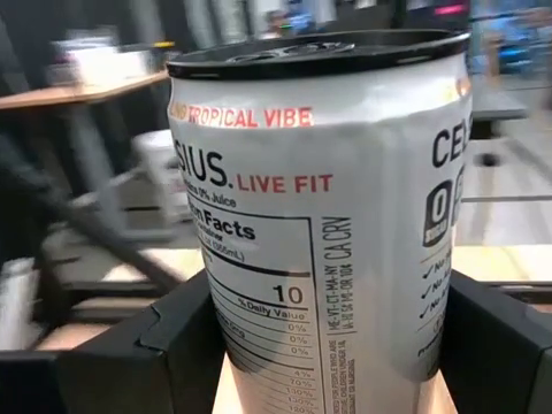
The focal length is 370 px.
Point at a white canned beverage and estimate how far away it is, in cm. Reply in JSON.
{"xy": [319, 120], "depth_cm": 4.8}
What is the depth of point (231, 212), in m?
0.06
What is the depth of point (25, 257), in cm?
45.8
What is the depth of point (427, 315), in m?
0.07
